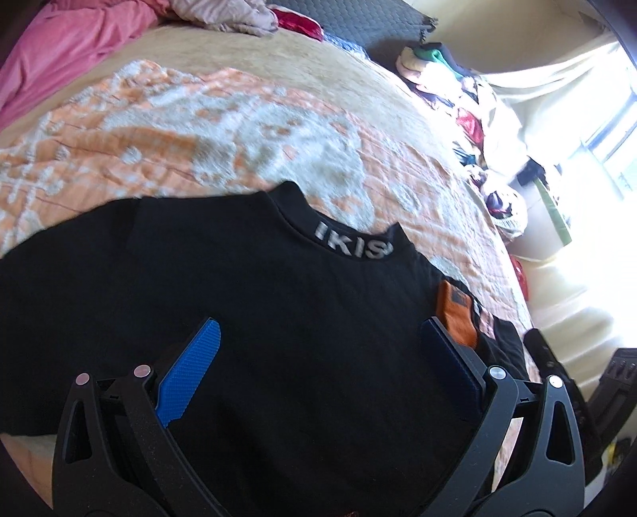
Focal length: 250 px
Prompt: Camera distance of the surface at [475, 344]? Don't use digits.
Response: twenty-two centimetres

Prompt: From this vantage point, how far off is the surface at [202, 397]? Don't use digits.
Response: eleven centimetres

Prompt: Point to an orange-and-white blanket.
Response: [199, 132]

